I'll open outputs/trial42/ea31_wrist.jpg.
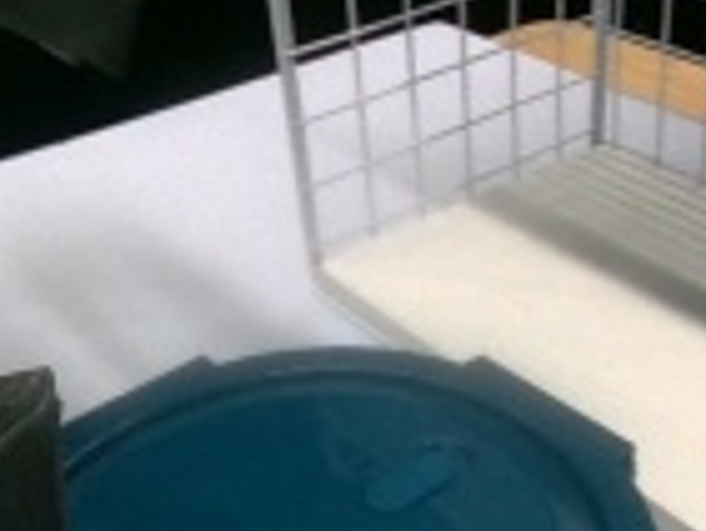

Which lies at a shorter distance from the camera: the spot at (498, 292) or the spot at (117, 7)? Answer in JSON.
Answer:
{"value": "spot at (117, 7)"}
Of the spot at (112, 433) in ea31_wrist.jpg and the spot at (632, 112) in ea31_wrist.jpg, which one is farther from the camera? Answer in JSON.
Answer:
{"value": "spot at (632, 112) in ea31_wrist.jpg"}
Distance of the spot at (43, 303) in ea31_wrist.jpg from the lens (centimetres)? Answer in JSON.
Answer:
{"value_cm": 44}
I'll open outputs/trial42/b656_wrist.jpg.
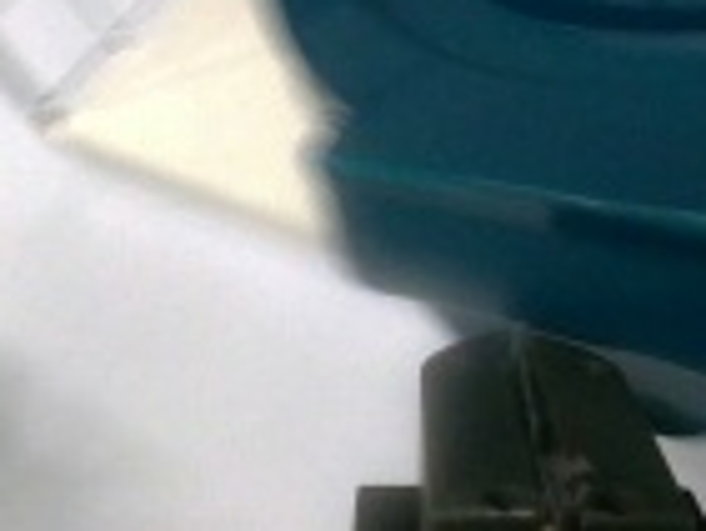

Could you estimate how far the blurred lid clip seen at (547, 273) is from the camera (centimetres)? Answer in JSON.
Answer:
{"value_cm": 10}
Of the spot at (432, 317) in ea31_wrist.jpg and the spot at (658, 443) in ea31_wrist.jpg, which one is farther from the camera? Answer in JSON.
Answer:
{"value": "spot at (432, 317) in ea31_wrist.jpg"}
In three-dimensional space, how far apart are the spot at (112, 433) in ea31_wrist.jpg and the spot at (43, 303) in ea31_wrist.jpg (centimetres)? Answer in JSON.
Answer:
{"value_cm": 20}
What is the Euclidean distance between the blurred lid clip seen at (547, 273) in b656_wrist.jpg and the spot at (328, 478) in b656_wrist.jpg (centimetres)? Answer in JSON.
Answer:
{"value_cm": 10}
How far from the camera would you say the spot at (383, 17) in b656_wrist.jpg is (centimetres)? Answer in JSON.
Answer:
{"value_cm": 14}
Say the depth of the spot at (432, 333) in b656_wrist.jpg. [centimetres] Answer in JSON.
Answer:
{"value_cm": 20}
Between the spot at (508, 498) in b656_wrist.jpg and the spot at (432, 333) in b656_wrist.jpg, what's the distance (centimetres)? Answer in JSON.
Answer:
{"value_cm": 12}
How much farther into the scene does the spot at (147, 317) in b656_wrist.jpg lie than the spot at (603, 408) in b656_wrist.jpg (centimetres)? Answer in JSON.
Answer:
{"value_cm": 15}
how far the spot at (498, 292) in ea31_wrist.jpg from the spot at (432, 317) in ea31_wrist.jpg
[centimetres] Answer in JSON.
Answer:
{"value_cm": 3}
